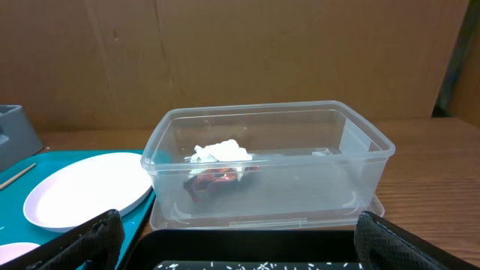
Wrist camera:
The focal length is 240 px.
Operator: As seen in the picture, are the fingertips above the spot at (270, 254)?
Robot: Yes
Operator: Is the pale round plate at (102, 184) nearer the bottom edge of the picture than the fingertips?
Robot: No
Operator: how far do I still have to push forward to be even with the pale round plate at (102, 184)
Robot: Approx. 10.4 inches
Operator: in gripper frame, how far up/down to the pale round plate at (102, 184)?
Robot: Down 7.0 inches
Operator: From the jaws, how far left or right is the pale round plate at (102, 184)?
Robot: Left 9.2 inches
